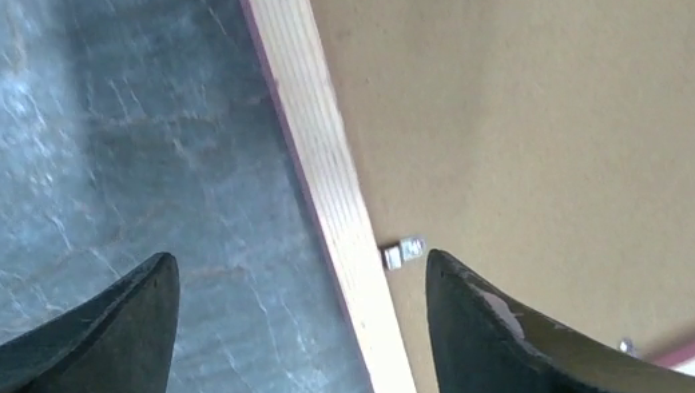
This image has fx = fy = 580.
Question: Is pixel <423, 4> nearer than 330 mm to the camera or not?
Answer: yep

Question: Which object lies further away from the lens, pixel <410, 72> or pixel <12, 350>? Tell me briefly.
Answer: That would be pixel <410, 72>.

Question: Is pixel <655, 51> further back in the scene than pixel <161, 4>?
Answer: yep

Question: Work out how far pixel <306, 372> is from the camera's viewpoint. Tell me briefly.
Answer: Depth: 225 mm.

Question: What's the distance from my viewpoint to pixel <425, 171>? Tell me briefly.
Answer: About 202 mm.

